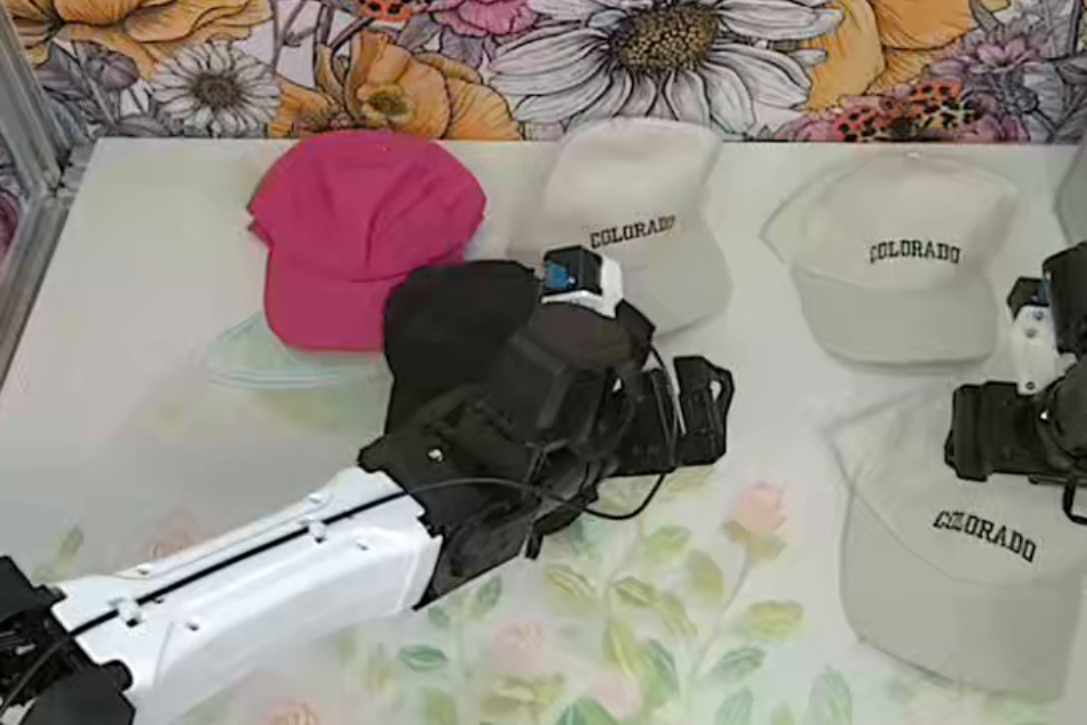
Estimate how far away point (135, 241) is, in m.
1.17
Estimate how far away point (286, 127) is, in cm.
126.1
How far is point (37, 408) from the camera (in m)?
1.05
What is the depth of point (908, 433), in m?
0.98
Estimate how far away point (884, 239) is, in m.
1.10
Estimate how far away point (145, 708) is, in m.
0.46
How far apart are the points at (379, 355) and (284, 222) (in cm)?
21.1
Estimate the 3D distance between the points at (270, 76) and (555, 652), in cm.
63.3
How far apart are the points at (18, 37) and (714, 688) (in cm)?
86.8
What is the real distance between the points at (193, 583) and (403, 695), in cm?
43.0
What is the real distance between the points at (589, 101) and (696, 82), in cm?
11.0
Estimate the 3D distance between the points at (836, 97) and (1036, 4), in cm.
20.6
